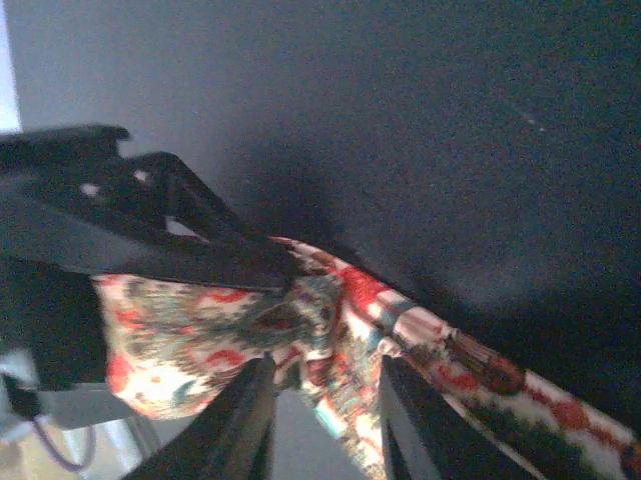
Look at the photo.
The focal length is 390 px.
camera-to-pixel (558, 57) distance: 2.8 inches.
pixel (357, 143) depth: 4.3 inches.
distance camera to pixel (207, 413): 2.5 inches.
pixel (24, 194) camera distance: 3.9 inches.
Euclidean distance pixel (207, 413) to pixel (24, 194): 3.0 inches.
3D distance between pixel (301, 267) and pixel (476, 333): 2.0 inches.
estimated depth of pixel (301, 267): 4.7 inches.
Euclidean pixel (558, 57)–pixel (364, 297): 2.8 inches.
